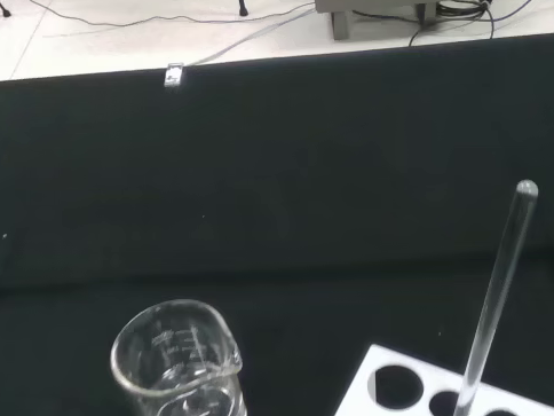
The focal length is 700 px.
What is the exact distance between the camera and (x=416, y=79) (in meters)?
0.762

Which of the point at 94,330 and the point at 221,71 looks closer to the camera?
the point at 94,330

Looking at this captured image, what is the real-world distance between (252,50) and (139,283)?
1830mm

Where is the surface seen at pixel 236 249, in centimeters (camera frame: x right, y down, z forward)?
(-3.5, 3.5, 59.7)

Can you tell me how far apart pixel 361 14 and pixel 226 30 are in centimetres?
47.4

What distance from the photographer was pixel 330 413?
469mm

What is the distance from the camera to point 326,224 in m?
0.607

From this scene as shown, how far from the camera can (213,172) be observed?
679mm

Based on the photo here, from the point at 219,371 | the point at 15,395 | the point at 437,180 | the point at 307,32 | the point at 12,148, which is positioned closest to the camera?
the point at 219,371

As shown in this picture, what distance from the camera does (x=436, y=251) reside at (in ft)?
1.865

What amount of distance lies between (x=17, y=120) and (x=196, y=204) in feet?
0.867

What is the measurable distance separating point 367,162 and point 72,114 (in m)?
0.335

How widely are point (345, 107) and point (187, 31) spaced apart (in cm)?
182.3

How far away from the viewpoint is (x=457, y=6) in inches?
95.45

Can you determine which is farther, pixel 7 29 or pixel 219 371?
pixel 7 29

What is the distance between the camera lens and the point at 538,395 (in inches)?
18.13

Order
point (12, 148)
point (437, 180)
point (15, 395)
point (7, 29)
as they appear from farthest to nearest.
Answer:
point (7, 29)
point (12, 148)
point (437, 180)
point (15, 395)

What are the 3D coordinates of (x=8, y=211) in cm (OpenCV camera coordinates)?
(-24.9, 0.3, 66.8)

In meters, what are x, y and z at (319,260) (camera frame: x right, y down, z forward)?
(0.035, 0.044, 0.576)

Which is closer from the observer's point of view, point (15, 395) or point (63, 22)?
point (15, 395)

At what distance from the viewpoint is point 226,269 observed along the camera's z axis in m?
0.580

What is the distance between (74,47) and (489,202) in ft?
6.900

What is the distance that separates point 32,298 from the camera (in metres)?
0.580
